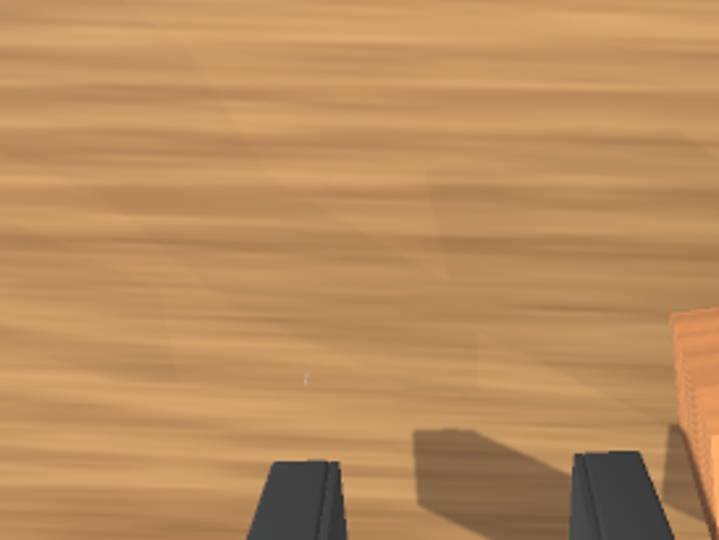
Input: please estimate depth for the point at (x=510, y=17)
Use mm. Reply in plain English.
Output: Roughly 132 millimeters from the viewpoint.
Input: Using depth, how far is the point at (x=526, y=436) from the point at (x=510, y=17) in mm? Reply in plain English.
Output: It comes to 83 millimeters.
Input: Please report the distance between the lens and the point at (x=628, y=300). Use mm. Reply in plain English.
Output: Close to 156 millimeters.
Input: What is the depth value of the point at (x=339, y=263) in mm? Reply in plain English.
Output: 159 millimeters or so.
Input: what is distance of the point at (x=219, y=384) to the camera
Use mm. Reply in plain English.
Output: Roughly 176 millimeters from the viewpoint.
